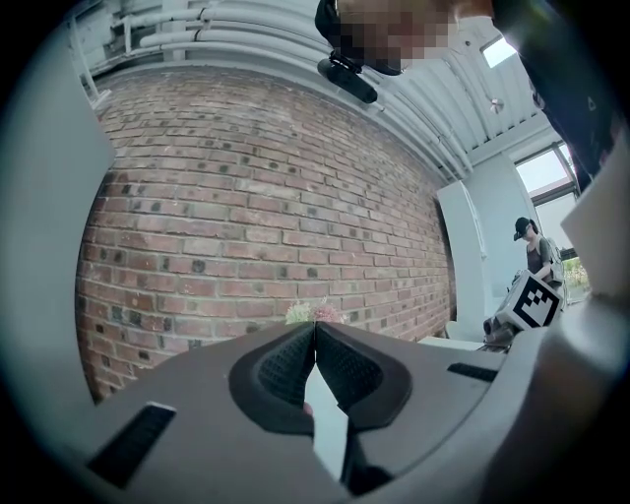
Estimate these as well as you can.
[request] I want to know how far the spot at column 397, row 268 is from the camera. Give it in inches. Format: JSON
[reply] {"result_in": 29.5}
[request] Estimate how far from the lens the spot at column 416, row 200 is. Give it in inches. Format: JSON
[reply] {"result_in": 41.3}
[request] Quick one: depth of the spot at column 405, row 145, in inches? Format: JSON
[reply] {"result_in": 50.8}
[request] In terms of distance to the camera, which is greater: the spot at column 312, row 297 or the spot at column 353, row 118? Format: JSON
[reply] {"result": "spot at column 353, row 118"}
